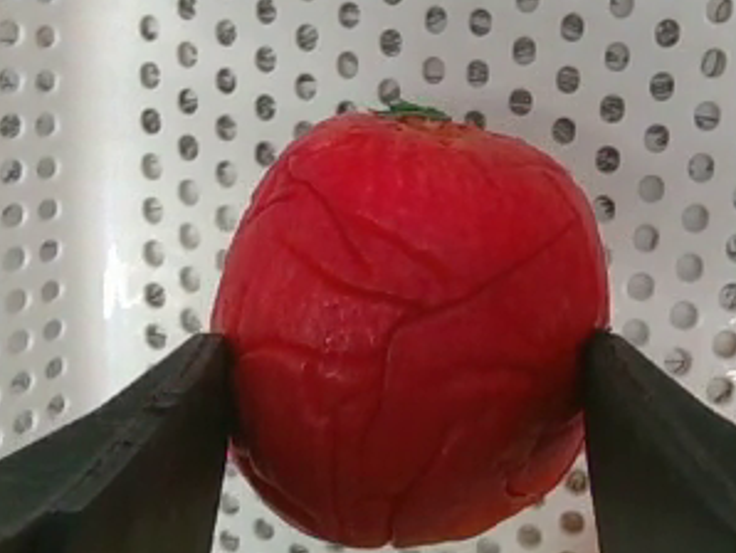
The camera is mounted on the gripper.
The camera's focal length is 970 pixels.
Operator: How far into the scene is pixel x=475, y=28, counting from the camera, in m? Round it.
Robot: It's about 0.23 metres away.
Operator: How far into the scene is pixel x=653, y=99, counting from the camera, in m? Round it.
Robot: It's about 0.22 metres away.
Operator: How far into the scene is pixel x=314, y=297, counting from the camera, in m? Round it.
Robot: It's about 0.13 metres away.
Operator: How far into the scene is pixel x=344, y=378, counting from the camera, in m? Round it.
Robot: It's about 0.13 metres away.
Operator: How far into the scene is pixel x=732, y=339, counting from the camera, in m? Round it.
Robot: It's about 0.23 metres away.
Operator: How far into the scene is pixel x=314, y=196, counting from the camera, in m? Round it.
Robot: It's about 0.14 metres away.
